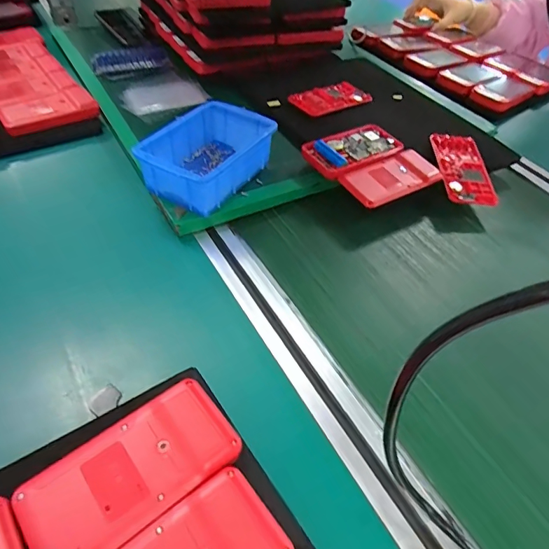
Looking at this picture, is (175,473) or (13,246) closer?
(175,473)

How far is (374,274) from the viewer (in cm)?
50.8

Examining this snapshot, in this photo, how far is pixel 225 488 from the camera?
0.255 m

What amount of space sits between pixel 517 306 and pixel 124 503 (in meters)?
0.225

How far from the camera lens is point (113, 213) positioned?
27.66 inches

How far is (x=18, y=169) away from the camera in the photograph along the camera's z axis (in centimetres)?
57.3

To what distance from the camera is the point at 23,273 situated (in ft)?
2.313

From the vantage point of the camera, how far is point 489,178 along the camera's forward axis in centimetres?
54.8

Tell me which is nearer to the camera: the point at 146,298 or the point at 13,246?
the point at 13,246

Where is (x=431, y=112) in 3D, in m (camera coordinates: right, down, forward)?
(0.238, -0.247, 0.671)

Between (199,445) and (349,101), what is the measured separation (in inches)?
21.21

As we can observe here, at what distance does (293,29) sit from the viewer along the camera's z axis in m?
0.728

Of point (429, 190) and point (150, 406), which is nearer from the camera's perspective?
point (150, 406)

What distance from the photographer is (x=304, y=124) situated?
0.626 metres

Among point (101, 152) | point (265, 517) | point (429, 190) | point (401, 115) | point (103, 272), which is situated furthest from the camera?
point (103, 272)

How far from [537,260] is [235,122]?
399 mm

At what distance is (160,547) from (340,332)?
0.325m

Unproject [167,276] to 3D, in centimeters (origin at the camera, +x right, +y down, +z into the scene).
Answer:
(-18.9, 0.3, 78.2)

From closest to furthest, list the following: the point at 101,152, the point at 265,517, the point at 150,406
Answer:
1. the point at 265,517
2. the point at 150,406
3. the point at 101,152

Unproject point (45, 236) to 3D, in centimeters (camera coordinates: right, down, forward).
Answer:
(-35.2, -5.9, 67.7)

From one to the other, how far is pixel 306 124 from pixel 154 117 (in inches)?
8.75

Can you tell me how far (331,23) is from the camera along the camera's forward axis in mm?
740

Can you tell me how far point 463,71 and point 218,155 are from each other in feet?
1.745
